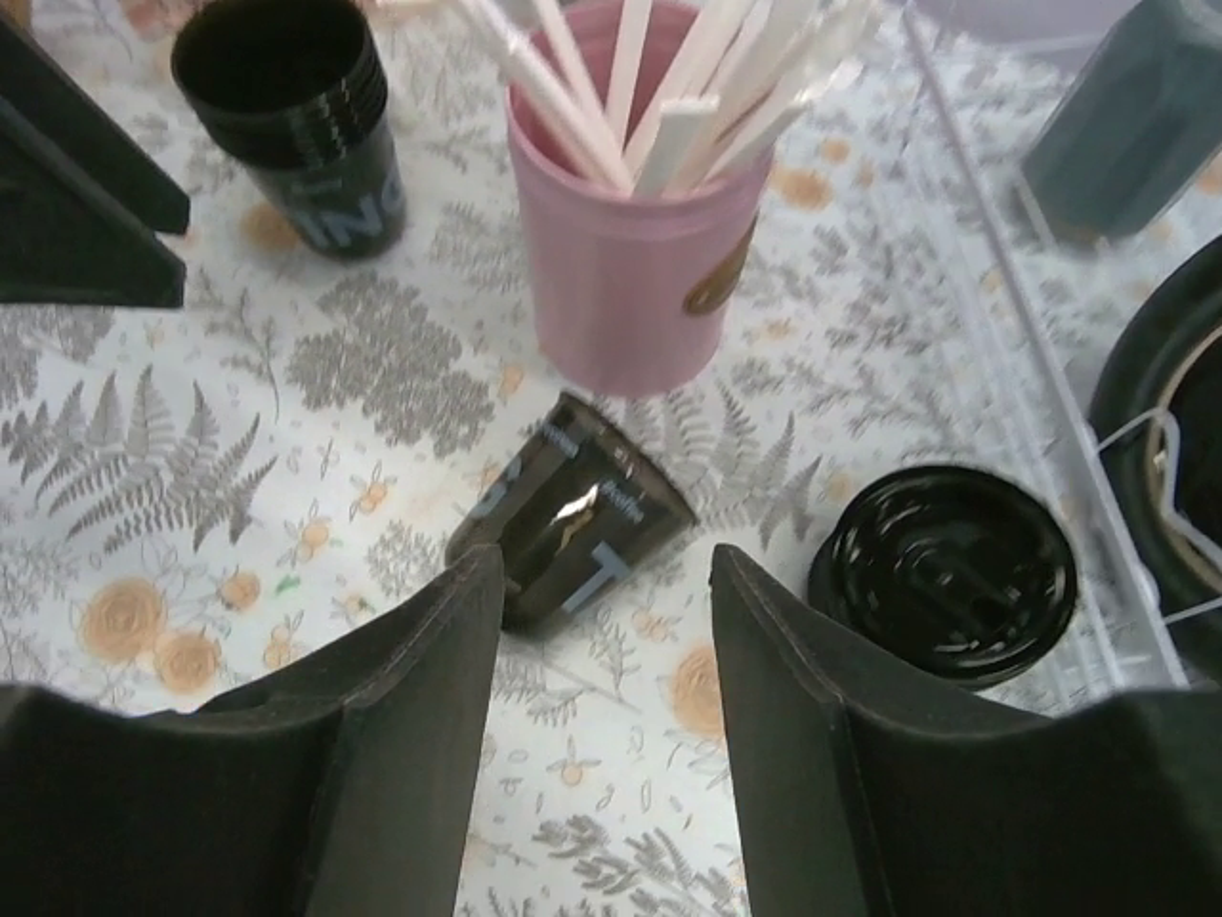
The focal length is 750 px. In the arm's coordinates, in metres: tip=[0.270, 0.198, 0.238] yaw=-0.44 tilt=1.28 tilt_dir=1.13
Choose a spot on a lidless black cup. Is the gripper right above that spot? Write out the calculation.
Lidless black cup: pixel (579, 507)
Spot straight below the gripper: (608, 692)
Error right in the picture ~ -0.012 m
Error up in the picture ~ 0.064 m
Picture right, in the arm's axes = (cos(yaw), sin(yaw)) = (cos(-0.44), sin(-0.44)) = (0.905, -0.426)
Picture up, in the arm's axes = (-sin(yaw), cos(yaw)) = (0.426, 0.905)
Move = error right * picture right + error up * picture up = -0.012 * (0.905, -0.426) + 0.064 * (0.426, 0.905) = (0.016, 0.063) m
New position = tip + move = (0.270, 0.198) + (0.016, 0.063) = (0.286, 0.261) m
Length of the move = sqrt(0.016**2 + 0.063**2) = 0.065 m
Lined up (within 0.02 m)? 0.065 >= 0.02, so no
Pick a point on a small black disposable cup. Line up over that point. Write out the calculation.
Small black disposable cup: pixel (944, 562)
Spot straight below the gripper: (608, 692)
Error right in the picture ~ 0.135 m
Error up in the picture ~ 0.042 m
Picture right, in the arm's axes = (cos(yaw), sin(yaw)) = (cos(-0.44), sin(-0.44)) = (0.905, -0.426)
Picture up, in the arm's axes = (-sin(yaw), cos(yaw)) = (0.426, 0.905)
Move = error right * picture right + error up * picture up = 0.135 * (0.905, -0.426) + 0.042 * (0.426, 0.905) = (0.140, -0.020) m
New position = tip + move = (0.270, 0.198) + (0.140, -0.020) = (0.410, 0.178) m
Length of the move = sqrt(0.140**2 + (-0.020)**2) = 0.141 m
Lined up before the move (within 0.02 m)? 0.141 >= 0.02, so no
